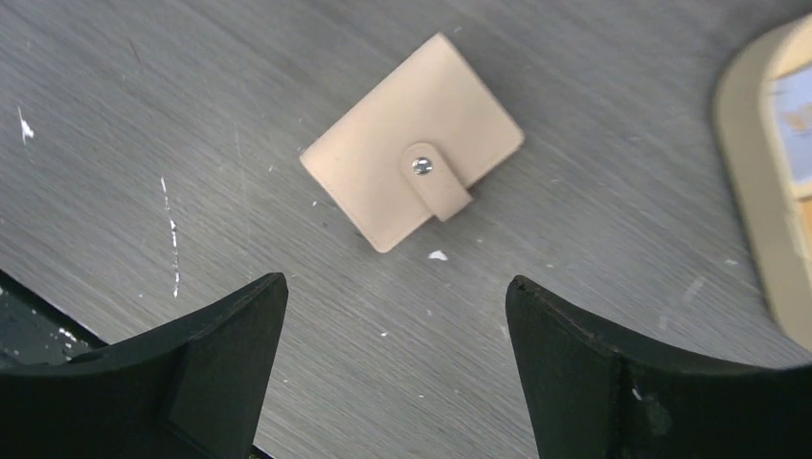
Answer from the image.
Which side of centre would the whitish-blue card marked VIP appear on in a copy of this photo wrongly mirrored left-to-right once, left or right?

Left.

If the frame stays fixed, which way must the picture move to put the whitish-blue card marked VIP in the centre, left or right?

Left.

